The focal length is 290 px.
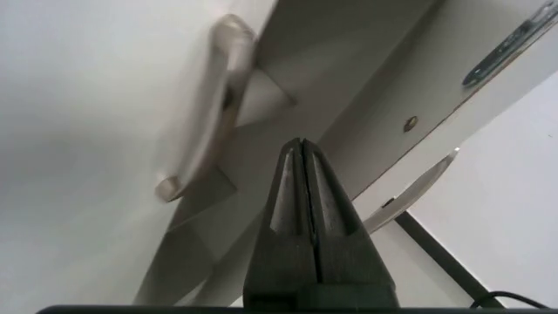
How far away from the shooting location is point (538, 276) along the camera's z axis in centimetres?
88.4

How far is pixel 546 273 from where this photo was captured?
34.57 inches
